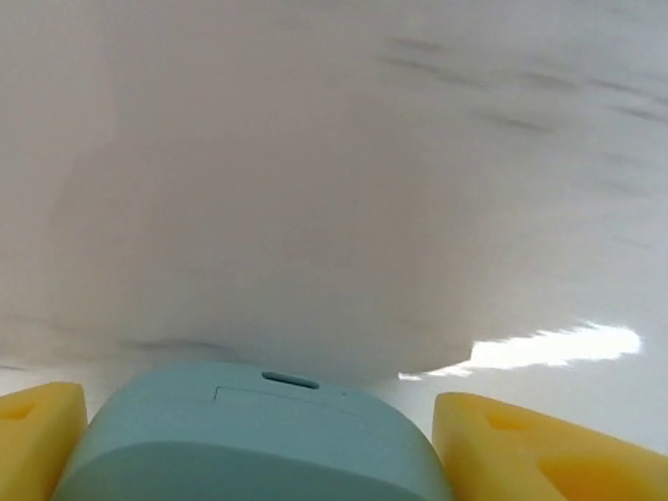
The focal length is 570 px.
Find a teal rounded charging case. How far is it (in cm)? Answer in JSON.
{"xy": [226, 477], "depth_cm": 6.5}
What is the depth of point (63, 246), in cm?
9.2
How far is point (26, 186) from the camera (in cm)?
8.8
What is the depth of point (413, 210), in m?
0.089
